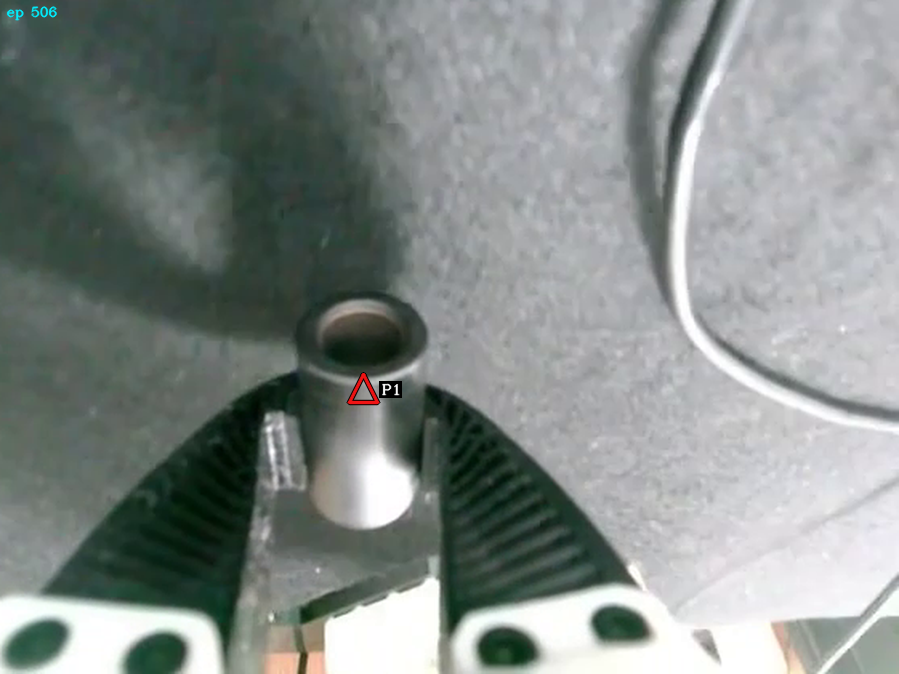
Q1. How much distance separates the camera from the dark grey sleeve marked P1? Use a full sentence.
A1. Seen from the camera, the dark grey sleeve marked P1 lies at a depth of 10.3 cm.

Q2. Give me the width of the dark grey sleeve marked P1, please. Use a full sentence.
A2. Edge to edge, the dark grey sleeve marked P1 spans 2.0 cm.

